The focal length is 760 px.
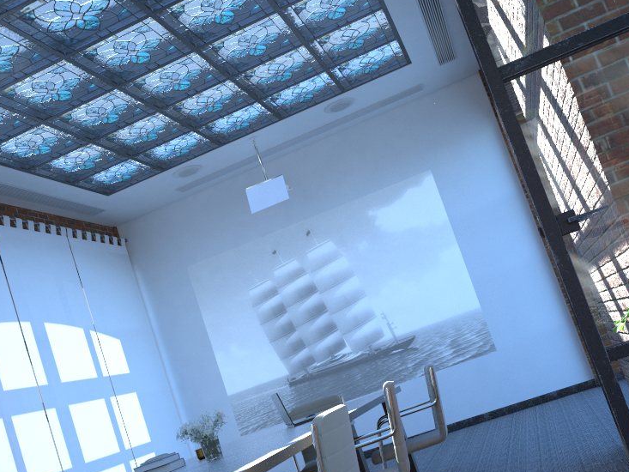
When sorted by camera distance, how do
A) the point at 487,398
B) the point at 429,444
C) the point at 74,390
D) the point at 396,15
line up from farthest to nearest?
the point at 487,398, the point at 74,390, the point at 396,15, the point at 429,444

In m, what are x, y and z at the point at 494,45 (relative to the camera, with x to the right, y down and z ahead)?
(0.51, -0.54, 2.20)

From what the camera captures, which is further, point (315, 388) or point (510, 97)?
point (315, 388)

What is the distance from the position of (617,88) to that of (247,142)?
7.15m

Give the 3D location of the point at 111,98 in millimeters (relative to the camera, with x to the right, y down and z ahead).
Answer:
(-1793, -1208, 6843)

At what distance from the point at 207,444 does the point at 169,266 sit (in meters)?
5.81

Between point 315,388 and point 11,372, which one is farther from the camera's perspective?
point 315,388

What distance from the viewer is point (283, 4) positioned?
6287mm

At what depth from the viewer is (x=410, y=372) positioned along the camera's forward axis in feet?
30.4

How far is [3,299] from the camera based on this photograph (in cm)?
752

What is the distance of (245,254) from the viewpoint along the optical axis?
1000cm

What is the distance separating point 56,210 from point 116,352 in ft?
5.99

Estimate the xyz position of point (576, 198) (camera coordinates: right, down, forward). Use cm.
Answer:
(72, -10, 210)

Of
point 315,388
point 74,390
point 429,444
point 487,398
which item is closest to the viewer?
point 429,444

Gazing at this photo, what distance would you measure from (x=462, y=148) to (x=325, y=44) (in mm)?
2813

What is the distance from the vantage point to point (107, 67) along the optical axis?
6305 millimetres

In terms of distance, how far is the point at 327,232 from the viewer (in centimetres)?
973

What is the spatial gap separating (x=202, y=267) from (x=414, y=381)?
3.19 m

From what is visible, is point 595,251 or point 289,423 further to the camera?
point 289,423

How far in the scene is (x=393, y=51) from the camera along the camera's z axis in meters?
7.93

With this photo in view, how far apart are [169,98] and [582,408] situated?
16.3 ft

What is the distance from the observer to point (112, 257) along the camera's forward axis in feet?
32.6

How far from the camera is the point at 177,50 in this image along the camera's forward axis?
642 centimetres
